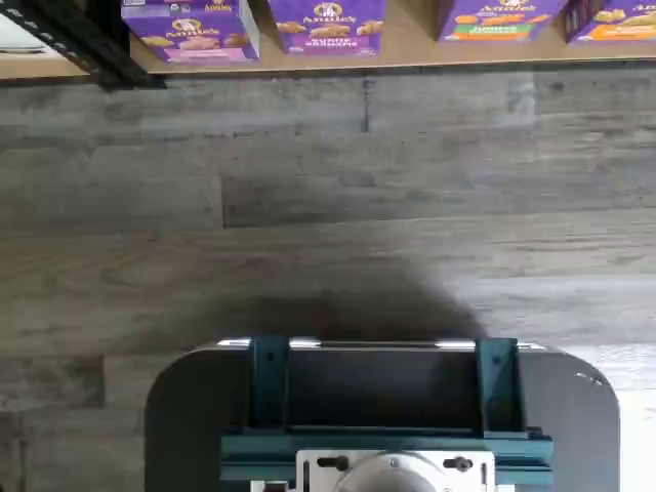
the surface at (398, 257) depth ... 0.981 meters
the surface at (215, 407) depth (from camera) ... 0.659 meters
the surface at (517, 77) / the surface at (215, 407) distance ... 0.687 meters
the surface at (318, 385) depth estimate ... 0.670 meters
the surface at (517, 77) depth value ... 0.981 meters
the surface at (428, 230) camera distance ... 0.981 meters
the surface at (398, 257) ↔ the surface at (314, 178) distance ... 0.184 meters
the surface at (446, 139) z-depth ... 0.982 meters
